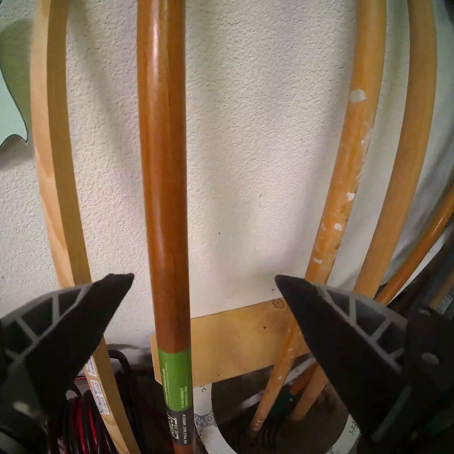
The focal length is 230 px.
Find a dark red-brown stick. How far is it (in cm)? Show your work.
Location: (166, 181)
Opposite edges: (145, 219), (187, 218)
Apparent size = √((187 − 145)² + (219 − 218)²) = 42 px
Actual size ≈ 2.9 cm
Distance from the camera = focal length × actual size / apparent size = 230 × 2.9 / 42 = 15.9 cm
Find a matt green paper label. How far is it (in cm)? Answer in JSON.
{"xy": [174, 368], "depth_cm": 19.4}
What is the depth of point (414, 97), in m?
0.183
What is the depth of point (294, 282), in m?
0.102
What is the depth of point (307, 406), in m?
0.429
